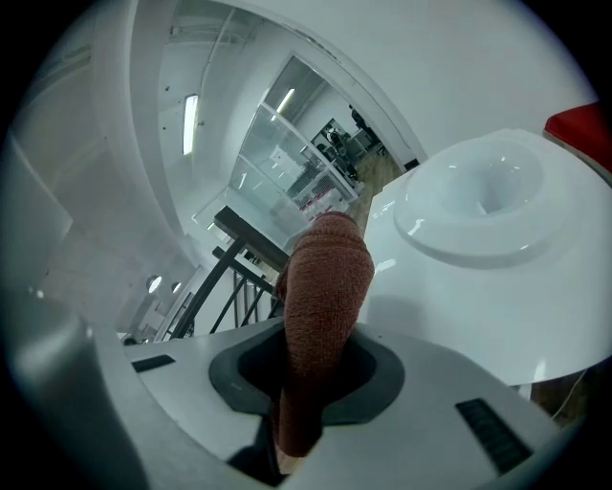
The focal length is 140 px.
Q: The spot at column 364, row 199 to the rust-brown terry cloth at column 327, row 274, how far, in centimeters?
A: They're about 249.2 cm apart.
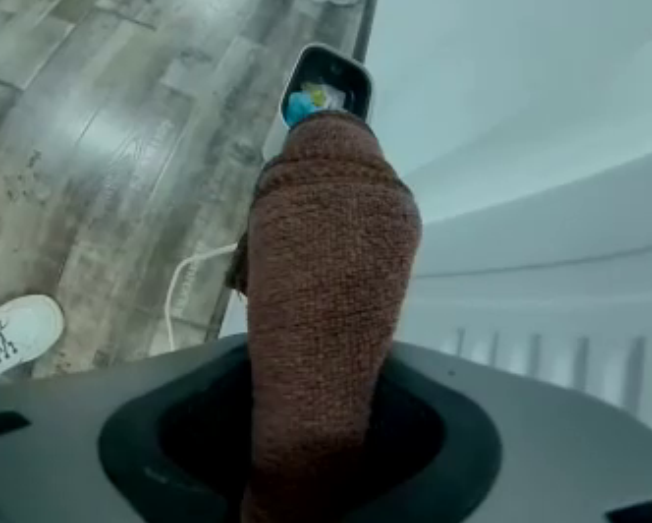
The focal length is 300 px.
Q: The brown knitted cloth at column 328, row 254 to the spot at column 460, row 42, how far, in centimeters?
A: They're about 42.9 cm apart.
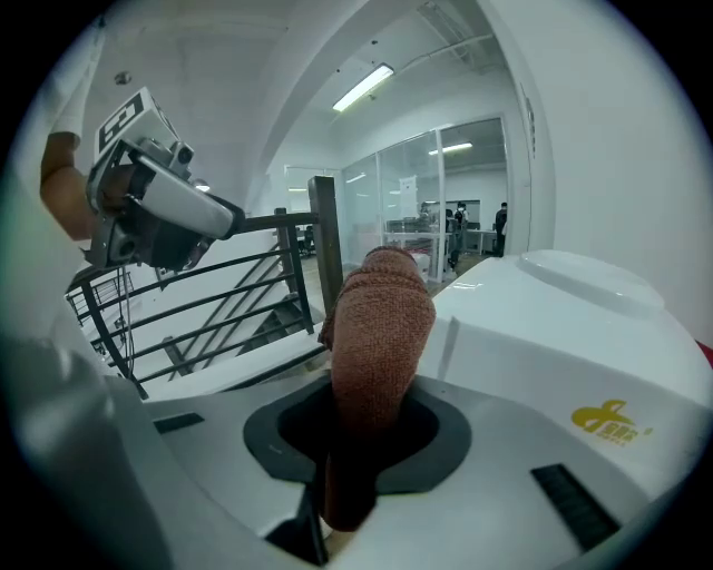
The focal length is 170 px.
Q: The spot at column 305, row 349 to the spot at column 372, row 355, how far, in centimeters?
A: They're about 131.4 cm apart.
